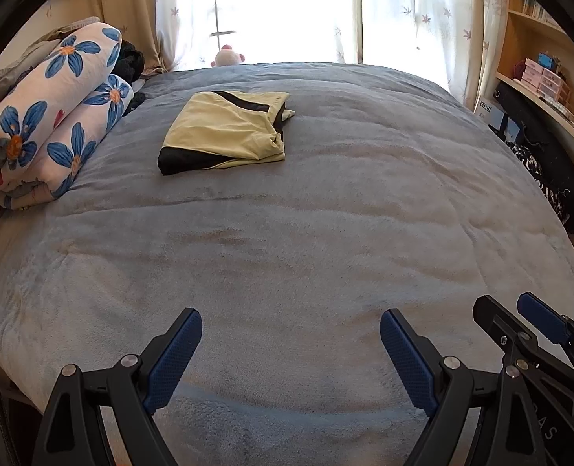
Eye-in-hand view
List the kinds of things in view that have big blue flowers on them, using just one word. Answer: Pillows
which one closer to camera, the small plush toy at <229, 57> or the spot at pixel <336, 201>? Answer: spot at pixel <336, 201>
How far does the spot at pixel <213, 150> lie from the point of view of this shot? Give it in metres. Round it. Number only. Answer: 0.45
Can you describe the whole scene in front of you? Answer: I'm looking at a wide, grey-covered bed with a folded yellow and black garment on it and pillows with blue flowers on the left. Behind the bed is a window with light curtains and a small pinkish object on the sill, and there are wooden shelves on the right. Black gripper parts show along the bottom and right edge.
Can you estimate how far the small plush toy at <229, 57> is from the blue-grey fleece blanket at <309, 223>? Give it in metres. Round it. Number only. Answer: 1.24
The blue-grey fleece blanket at <309, 223> is how far from the camera? Give it in metres. Round it. Number only. Answer: 0.37
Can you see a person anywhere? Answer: No, nobody is in view.
